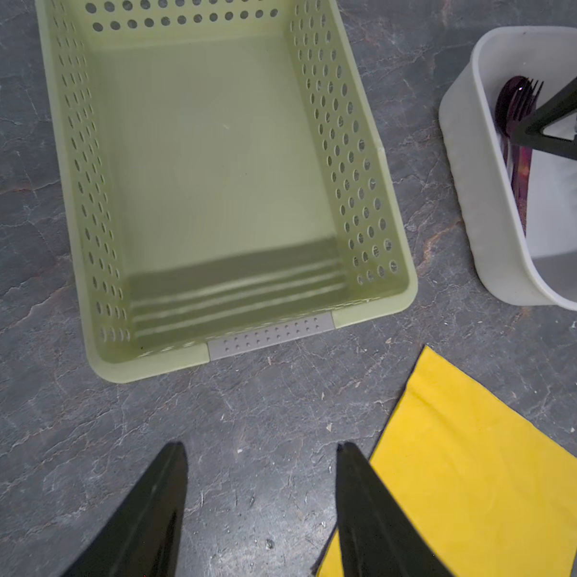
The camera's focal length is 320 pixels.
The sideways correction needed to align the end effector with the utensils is 272 mm to the right.
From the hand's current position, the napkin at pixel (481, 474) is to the right.
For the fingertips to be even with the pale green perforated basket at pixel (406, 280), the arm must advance 133 mm.
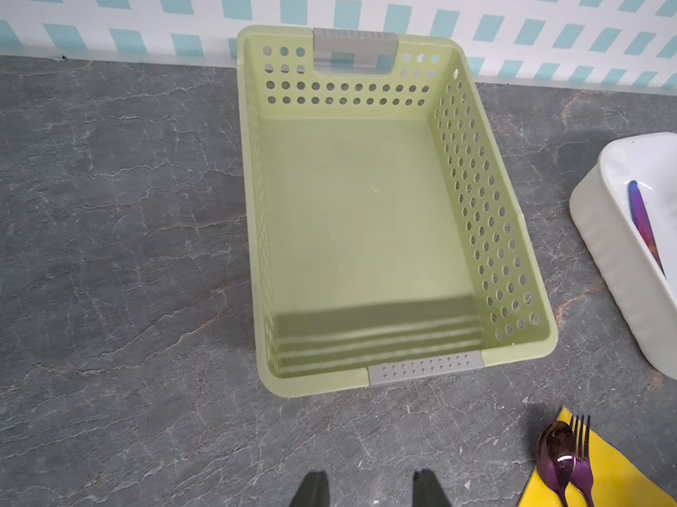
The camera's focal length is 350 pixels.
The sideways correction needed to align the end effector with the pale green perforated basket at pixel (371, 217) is 6 mm to the right.
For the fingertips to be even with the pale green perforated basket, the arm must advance 285 mm.
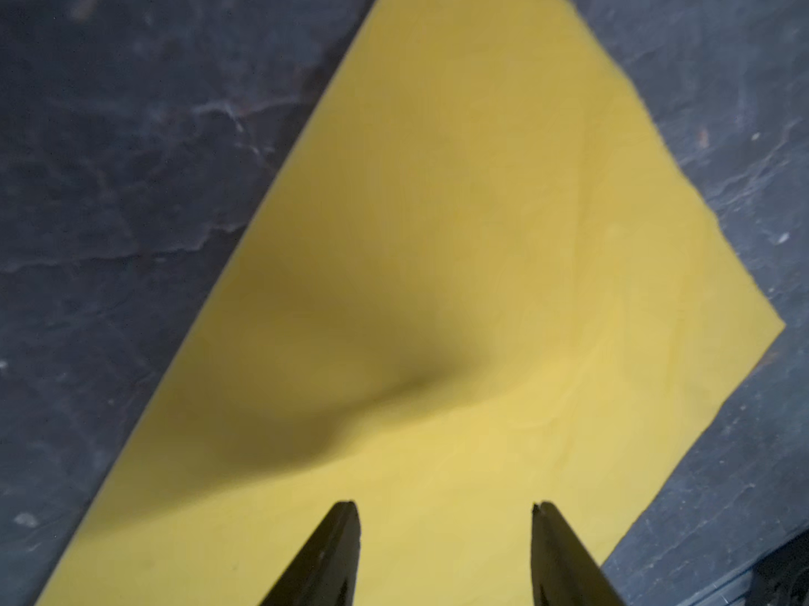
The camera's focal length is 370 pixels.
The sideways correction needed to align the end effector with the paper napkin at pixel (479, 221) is 11 mm to the right.
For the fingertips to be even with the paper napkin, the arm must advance 38 mm.
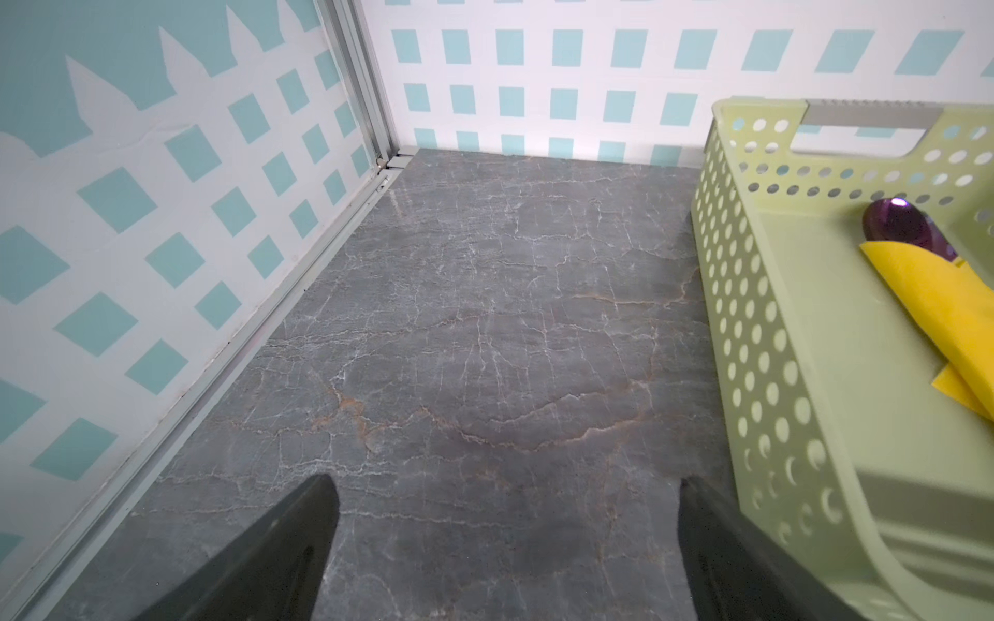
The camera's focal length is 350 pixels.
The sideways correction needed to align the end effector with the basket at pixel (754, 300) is 121 mm to the right.
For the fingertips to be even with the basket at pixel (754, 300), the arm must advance 85 mm.
